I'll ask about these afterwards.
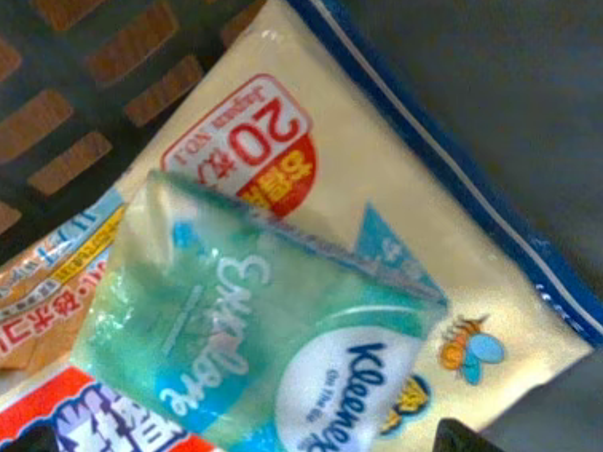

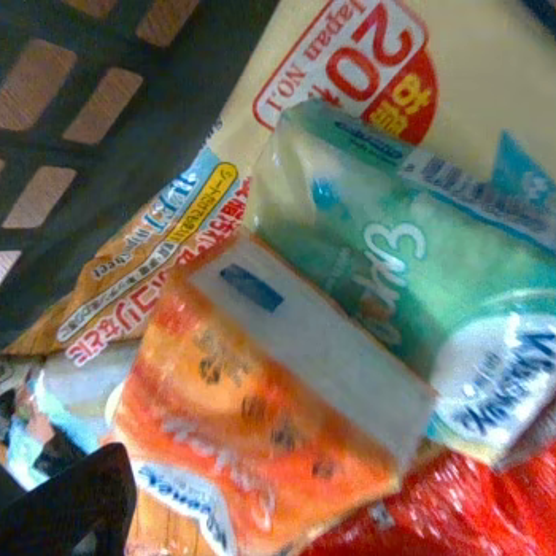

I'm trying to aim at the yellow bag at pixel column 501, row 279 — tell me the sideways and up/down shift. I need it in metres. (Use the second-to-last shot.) Right by 0.068 m and up by 0.008 m
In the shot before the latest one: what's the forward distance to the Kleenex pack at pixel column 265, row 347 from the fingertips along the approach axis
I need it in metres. 0.021 m
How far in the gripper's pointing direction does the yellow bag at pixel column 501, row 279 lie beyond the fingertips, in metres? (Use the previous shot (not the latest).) 0.052 m
